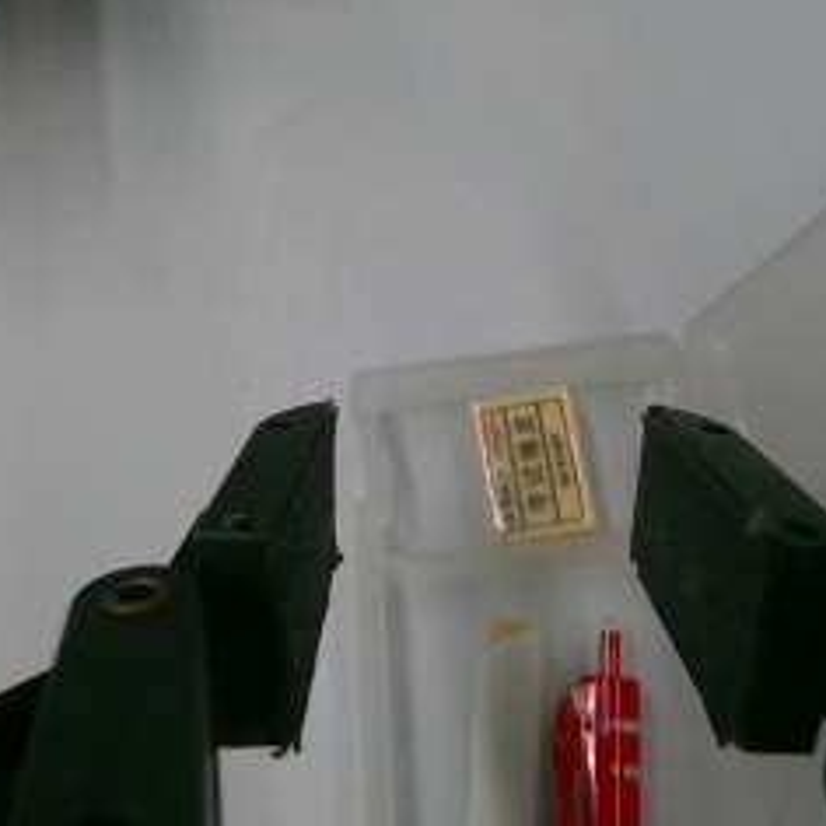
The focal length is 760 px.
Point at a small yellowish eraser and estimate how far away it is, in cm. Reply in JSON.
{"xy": [540, 498], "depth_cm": 15.7}
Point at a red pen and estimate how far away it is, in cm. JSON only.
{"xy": [596, 736], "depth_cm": 14.1}
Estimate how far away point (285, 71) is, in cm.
23.8
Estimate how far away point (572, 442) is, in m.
0.16
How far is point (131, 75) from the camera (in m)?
0.25
